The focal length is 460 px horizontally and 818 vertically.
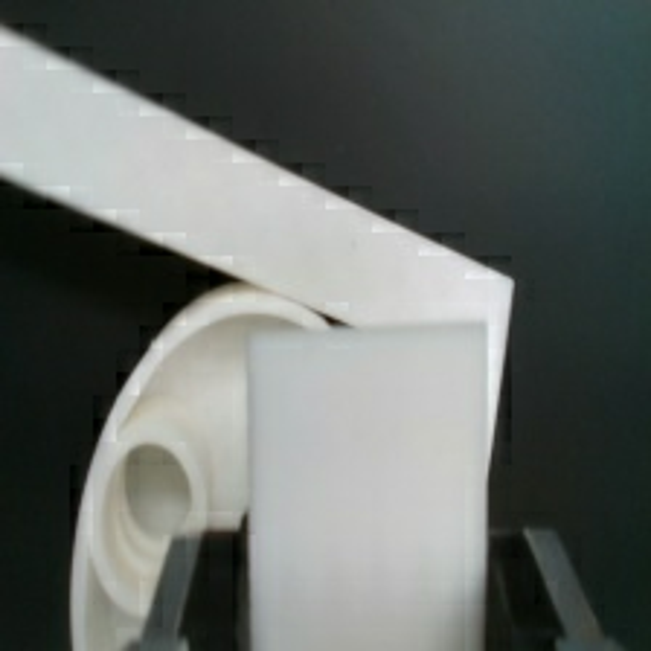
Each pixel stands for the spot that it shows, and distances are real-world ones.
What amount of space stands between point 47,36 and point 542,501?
0.680ft

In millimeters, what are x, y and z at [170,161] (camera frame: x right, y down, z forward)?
(-45, -25, 129)

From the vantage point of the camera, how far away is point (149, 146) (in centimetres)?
12.8

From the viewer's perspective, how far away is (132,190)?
12.8cm

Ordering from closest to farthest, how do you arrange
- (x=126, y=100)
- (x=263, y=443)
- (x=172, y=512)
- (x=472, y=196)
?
(x=263, y=443)
(x=126, y=100)
(x=172, y=512)
(x=472, y=196)

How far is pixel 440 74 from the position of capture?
0.17m

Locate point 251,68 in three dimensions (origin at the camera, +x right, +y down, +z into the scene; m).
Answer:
(-0.028, -0.050, 0.161)

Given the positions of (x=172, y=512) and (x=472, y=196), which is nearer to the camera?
(x=172, y=512)

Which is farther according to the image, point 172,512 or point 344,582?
point 172,512

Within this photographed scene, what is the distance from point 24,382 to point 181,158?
74 mm

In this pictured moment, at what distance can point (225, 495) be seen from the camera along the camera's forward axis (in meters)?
0.16

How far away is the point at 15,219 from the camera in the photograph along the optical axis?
0.492ft

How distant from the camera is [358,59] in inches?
6.59

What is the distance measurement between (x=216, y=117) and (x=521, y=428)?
137 millimetres

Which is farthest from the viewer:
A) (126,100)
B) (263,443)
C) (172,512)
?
(172,512)

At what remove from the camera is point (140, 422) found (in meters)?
0.13

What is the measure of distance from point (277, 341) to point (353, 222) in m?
0.07

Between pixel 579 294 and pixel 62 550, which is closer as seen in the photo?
pixel 62 550

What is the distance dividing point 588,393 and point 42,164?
202 mm

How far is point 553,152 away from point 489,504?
0.274 feet

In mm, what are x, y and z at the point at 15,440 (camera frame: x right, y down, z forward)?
(-105, 23, 154)

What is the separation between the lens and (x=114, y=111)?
126 mm

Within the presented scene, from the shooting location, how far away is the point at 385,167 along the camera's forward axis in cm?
17.2
